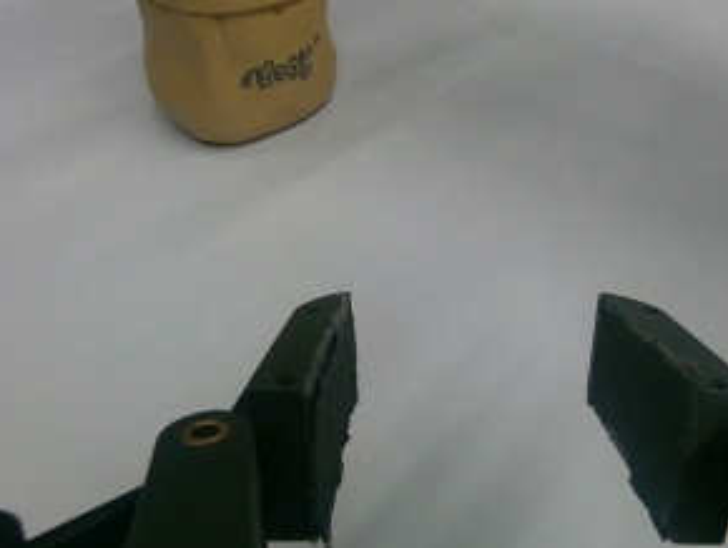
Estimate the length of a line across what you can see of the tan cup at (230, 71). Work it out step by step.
Physical size ≈ 8.0 cm
Edge pixels: (146, 71), (335, 71)
Apparent size = 335 - 146 = 189 px
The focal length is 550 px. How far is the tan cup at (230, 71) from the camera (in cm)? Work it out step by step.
Depth = focal length × physical size / apparent size = 550 × 8.0 / 189 = 23.3 cm
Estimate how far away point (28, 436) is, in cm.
16.9
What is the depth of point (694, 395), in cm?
7.2
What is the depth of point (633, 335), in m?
0.09
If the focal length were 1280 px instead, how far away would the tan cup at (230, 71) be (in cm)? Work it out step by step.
Depth = focal length × physical size / apparent size = 1280 × 8.0 / 189 = 54.2 cm
